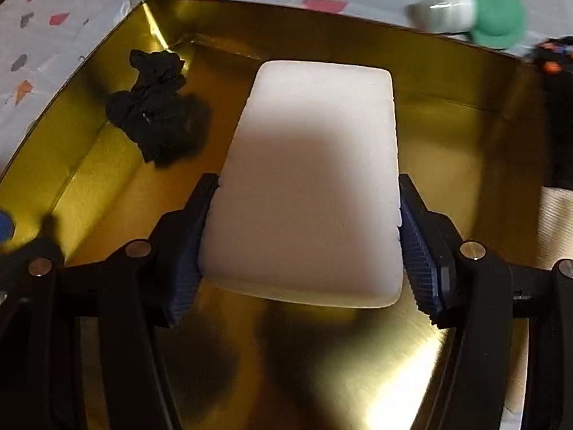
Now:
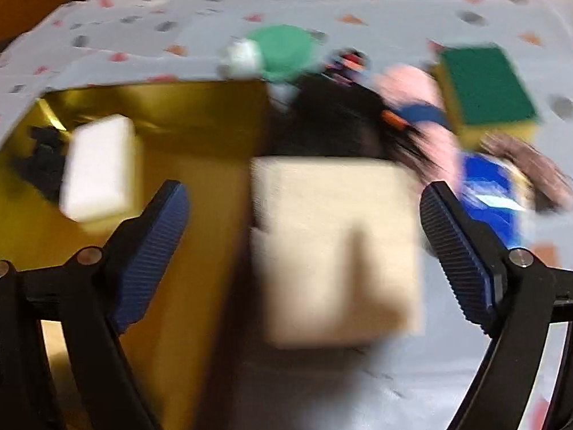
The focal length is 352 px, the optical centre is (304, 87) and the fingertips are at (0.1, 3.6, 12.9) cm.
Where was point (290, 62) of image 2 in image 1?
[503, 26]
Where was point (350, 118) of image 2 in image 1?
out of view
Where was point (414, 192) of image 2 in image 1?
out of view
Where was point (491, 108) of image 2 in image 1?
out of view
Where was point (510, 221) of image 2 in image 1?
out of view
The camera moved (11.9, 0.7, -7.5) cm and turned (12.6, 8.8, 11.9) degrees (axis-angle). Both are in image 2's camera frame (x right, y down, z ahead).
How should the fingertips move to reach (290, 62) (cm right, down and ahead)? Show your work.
In image 1: (503, 26)
Lens distortion: too large to triangulate
Depth ≈ 32.9 cm
Right of the camera = (x - centre x) · depth / focal length = (290 - 304) · 32.9 / 352 = -1.3 cm
Down from the camera = (y - centre y) · depth / focal length = (62 - 87) · 32.9 / 352 = -2.3 cm
From the fingertips = (right, down, depth) - fingertips = (-1.3, -2.3, 32.9) - (0.1, 3.6, 12.9) = (-1.4, -5.9, 20.0) cm
Between the fingers? no
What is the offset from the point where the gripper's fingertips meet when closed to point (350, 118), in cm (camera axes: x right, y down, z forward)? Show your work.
In image 1: out of view, so can't triangulate
Depth ≈ 21.1 cm
Right of the camera = (x - centre x) · depth / focal length = (350 - 304) · 21.1 / 352 = 2.8 cm
Down from the camera = (y - centre y) · depth / focal length = (118 - 87) · 21.1 / 352 = 1.9 cm
From the fingertips = (right, down, depth) - fingertips = (2.8, 1.9, 21.1) - (0.1, 3.6, 12.9) = (2.7, -1.7, 8.2) cm
Between the fingers? no
